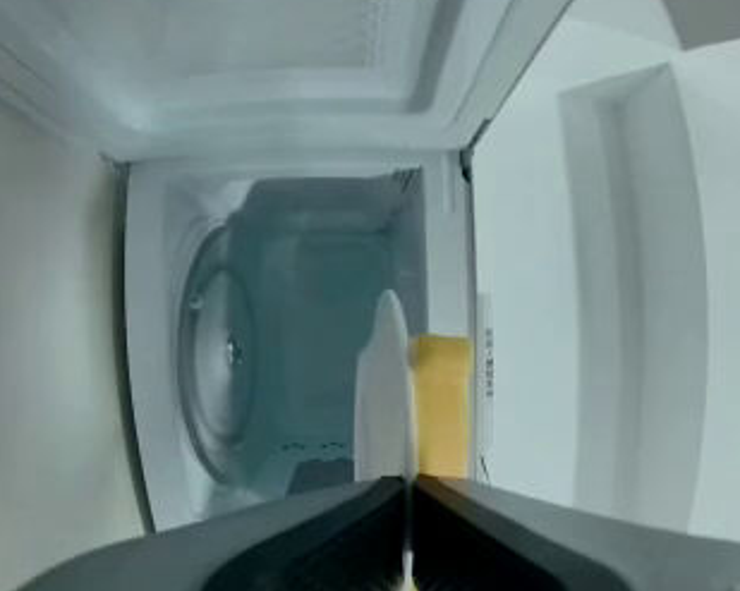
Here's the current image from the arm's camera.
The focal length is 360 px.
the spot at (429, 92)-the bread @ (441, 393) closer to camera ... the bread @ (441, 393)
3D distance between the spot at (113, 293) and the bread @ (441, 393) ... 9.6 inches
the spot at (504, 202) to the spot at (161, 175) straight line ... 21.0 inches
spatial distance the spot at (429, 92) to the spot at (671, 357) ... 25.4 inches
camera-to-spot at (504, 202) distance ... 23.4 inches
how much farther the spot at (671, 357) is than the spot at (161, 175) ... 10.9 inches
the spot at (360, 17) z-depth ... 5.1 inches
